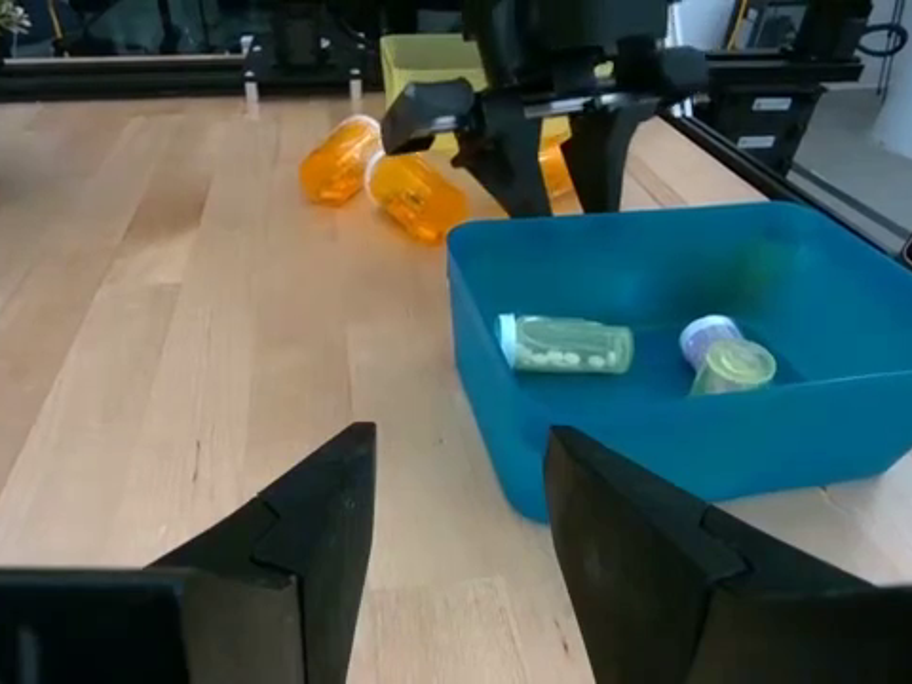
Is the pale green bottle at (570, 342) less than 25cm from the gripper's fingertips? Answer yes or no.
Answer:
yes
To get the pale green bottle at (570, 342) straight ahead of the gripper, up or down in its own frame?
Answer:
down
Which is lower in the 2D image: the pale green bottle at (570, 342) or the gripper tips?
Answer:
the gripper tips
